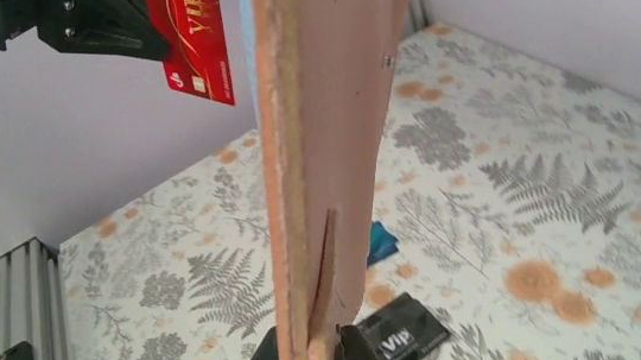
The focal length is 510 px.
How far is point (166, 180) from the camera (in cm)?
82.5
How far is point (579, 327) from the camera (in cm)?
42.2
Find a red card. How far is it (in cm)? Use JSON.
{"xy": [184, 6], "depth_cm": 29.0}
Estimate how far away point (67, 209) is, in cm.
78.0
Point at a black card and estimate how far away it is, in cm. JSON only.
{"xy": [404, 332], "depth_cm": 47.1}
